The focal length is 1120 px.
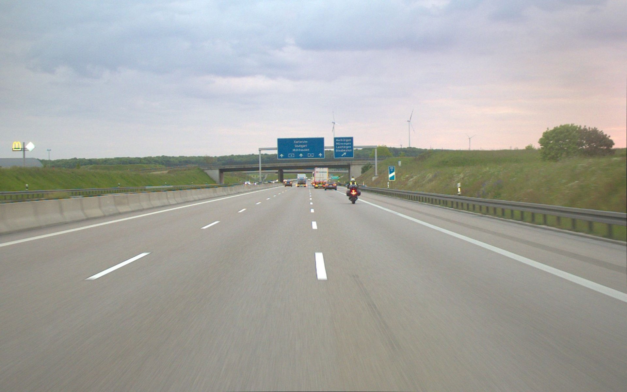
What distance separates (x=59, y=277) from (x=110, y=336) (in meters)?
6.48

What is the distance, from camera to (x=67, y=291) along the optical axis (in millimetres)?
15013

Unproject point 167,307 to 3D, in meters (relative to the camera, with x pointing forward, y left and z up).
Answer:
(13.24, 1.70, -1.36)

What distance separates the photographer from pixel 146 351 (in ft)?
32.7

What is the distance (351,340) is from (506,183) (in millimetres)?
58391

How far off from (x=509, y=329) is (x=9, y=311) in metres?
5.62

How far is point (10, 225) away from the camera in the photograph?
97.9ft

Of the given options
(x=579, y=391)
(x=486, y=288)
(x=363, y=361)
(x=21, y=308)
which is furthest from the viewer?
(x=486, y=288)

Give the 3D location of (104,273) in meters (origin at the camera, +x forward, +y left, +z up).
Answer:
(17.79, 3.28, -1.29)

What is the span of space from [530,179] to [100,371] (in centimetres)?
5641

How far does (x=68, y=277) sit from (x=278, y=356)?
8237 mm

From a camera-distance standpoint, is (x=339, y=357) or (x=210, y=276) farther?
(x=210, y=276)

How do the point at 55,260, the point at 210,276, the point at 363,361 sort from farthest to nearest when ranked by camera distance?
the point at 55,260, the point at 210,276, the point at 363,361

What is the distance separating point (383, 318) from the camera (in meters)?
12.3

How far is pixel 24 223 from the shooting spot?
31209mm

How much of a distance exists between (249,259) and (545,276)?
5803 millimetres

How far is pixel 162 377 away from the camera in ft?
28.5

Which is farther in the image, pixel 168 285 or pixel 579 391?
pixel 168 285

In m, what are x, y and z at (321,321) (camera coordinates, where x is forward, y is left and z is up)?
(12.05, -0.11, -1.39)

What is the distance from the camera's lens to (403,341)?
425 inches

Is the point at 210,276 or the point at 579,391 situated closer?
the point at 579,391

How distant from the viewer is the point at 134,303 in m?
13.6

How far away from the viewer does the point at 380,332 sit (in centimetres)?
1130
